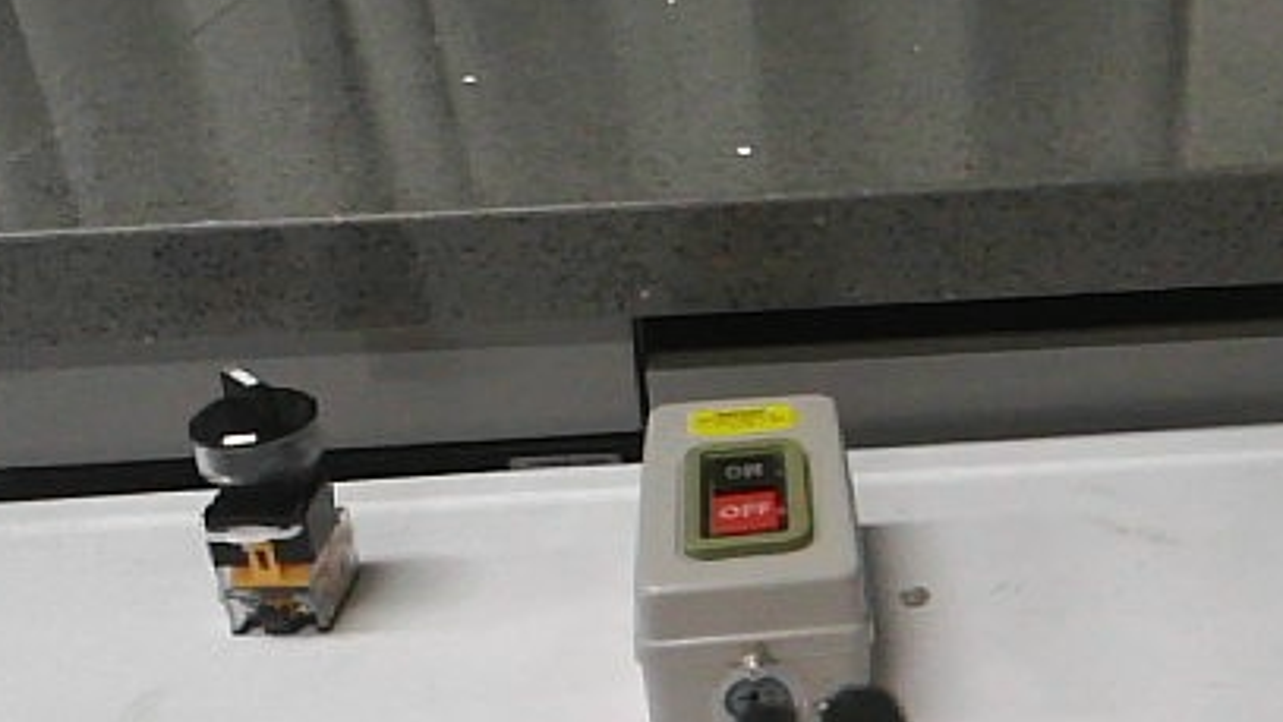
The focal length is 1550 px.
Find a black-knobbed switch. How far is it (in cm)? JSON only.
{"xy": [263, 502], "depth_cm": 43.2}
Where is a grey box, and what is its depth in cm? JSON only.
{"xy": [751, 556], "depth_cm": 38.7}
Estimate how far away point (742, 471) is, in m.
0.418
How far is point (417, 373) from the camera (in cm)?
52.3
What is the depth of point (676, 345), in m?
0.527
